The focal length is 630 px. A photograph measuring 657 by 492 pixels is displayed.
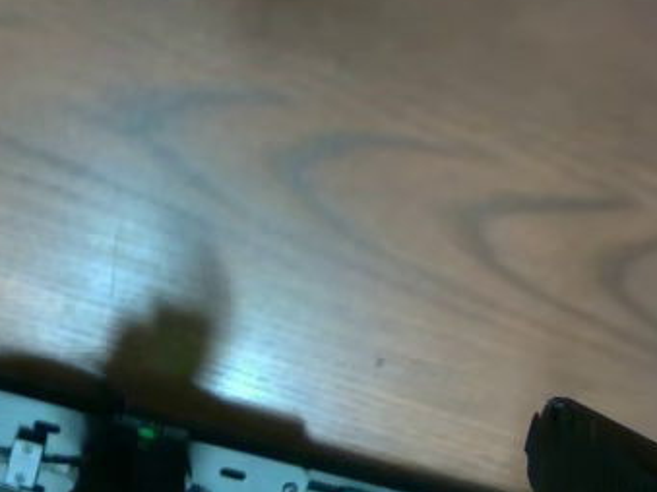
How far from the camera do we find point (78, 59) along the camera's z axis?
32.6cm

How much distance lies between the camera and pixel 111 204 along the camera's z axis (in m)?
0.347

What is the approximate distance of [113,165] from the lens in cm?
34.2

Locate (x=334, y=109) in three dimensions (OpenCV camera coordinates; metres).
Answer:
(0.002, -0.077, 0.357)

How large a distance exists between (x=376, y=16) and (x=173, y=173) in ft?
0.470

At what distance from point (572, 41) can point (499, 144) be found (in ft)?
0.228

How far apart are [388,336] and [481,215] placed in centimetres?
9.0

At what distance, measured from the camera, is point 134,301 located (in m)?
0.363

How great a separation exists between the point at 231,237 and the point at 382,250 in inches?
3.53

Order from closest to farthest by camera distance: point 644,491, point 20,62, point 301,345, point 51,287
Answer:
point 644,491, point 20,62, point 51,287, point 301,345

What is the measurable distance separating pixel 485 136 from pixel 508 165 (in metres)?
0.022

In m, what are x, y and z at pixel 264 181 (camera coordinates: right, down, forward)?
(-0.038, -0.037, 0.360)

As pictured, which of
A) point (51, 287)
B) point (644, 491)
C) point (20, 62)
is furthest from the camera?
point (51, 287)

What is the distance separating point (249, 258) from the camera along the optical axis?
0.369 meters

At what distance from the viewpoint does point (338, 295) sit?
38.3cm

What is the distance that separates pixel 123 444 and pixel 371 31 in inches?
10.66

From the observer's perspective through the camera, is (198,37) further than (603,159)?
No

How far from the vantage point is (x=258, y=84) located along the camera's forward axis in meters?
0.346

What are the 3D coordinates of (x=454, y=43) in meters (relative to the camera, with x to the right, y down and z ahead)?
(0.069, -0.114, 0.361)

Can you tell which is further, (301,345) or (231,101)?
(301,345)

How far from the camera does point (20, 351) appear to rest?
1.174 ft

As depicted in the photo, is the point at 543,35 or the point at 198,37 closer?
the point at 198,37

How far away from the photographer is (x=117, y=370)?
370 millimetres
